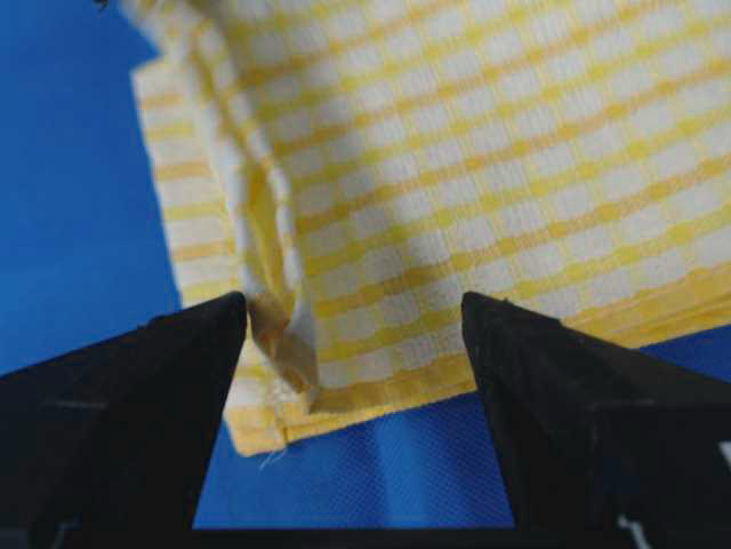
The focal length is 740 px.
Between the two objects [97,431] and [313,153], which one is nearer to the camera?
[97,431]

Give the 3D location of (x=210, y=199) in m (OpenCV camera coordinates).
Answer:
(-0.048, -0.027, 0.235)

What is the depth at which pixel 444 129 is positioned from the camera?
22.0 centimetres

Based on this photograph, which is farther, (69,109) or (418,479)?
(69,109)

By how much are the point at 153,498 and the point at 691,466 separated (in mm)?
79

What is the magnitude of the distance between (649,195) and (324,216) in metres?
0.090

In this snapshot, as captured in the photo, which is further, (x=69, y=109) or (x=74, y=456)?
(x=69, y=109)

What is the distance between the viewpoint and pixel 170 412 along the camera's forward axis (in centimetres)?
11.5

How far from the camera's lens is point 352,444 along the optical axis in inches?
7.99

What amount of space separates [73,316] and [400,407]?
0.360 feet

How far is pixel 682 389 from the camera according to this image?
92mm

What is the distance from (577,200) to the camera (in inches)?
8.09

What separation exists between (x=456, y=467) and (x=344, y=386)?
0.037 meters

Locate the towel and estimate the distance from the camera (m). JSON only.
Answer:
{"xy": [480, 172], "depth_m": 0.214}

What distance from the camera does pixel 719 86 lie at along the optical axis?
0.675 ft

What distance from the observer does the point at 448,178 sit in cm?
21.5

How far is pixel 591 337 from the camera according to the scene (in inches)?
4.56

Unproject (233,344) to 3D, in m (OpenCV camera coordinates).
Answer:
(-0.025, 0.012, 0.145)
